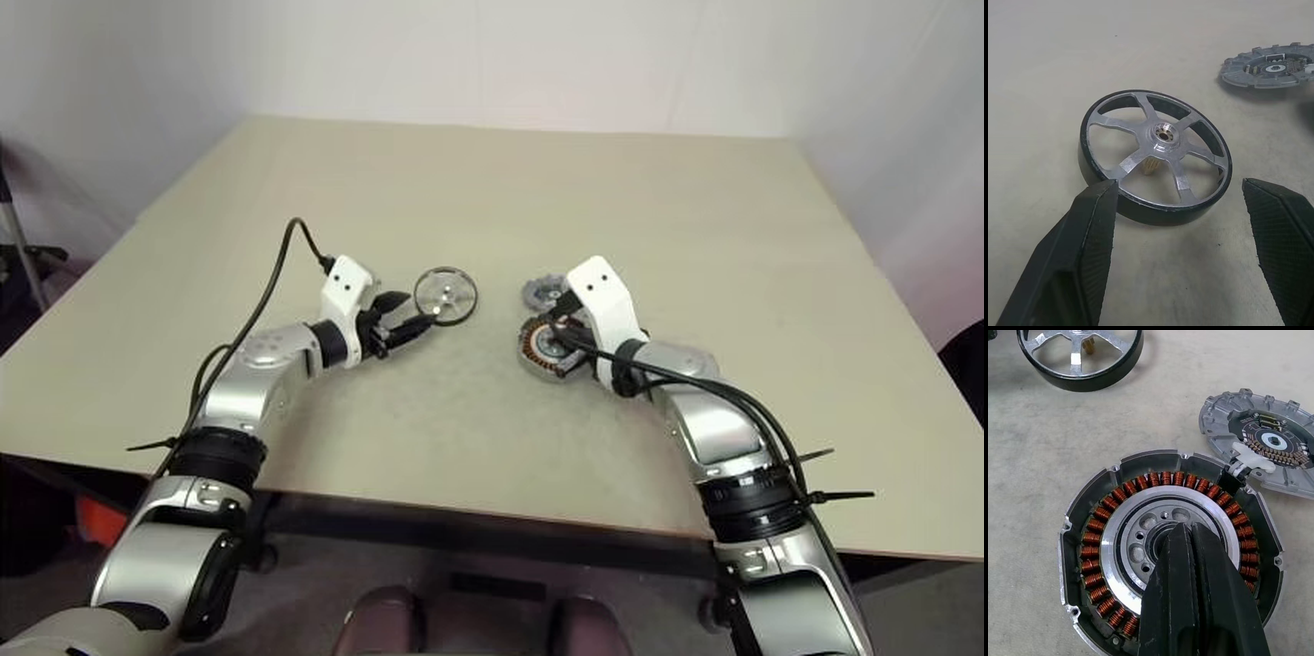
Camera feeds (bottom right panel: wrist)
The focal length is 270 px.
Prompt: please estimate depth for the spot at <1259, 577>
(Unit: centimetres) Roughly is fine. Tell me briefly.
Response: The spot at <1259, 577> is at a depth of 11 centimetres.

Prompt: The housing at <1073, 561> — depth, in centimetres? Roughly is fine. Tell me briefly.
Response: Relative to the camera, the housing at <1073, 561> sits at a depth of 11 centimetres.

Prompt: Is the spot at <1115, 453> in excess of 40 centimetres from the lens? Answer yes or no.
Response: no

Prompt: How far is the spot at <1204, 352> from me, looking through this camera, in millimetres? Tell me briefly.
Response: Along the camera's viewing axis, the spot at <1204, 352> is 216 millimetres out.

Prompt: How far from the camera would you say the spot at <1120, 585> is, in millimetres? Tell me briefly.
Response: From the viewpoint of this photo, the spot at <1120, 585> is 104 millimetres away.

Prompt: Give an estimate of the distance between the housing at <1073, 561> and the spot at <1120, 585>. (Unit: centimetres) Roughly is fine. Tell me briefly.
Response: The straight-line distance between the housing at <1073, 561> and the spot at <1120, 585> is 2 centimetres.

